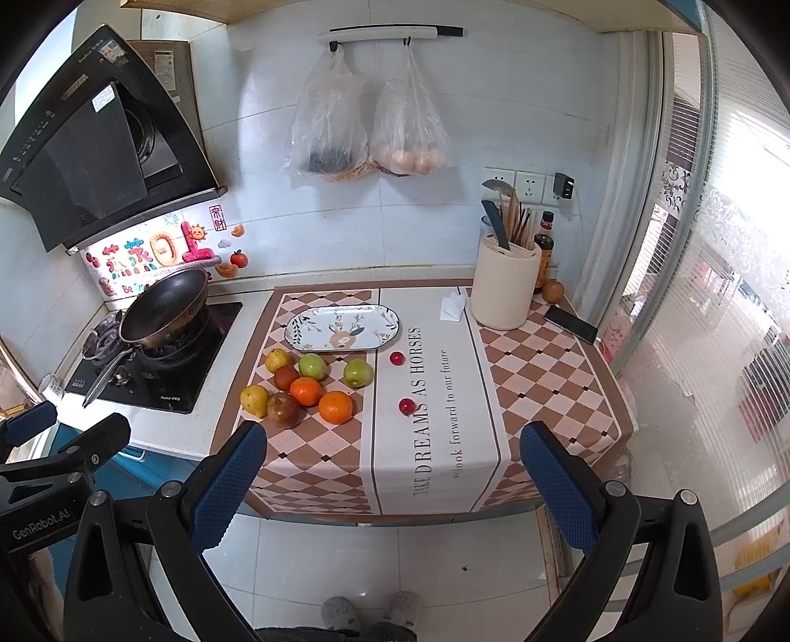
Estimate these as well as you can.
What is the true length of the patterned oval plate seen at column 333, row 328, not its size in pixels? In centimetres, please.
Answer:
28.3
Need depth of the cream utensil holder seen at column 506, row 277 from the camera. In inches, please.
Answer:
25.0
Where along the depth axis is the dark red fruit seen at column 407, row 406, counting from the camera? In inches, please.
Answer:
22.6
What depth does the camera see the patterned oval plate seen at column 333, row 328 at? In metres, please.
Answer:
0.747
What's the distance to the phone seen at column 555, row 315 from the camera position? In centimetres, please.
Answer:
75.7
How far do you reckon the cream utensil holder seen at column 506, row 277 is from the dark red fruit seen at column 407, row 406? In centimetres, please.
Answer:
35.1
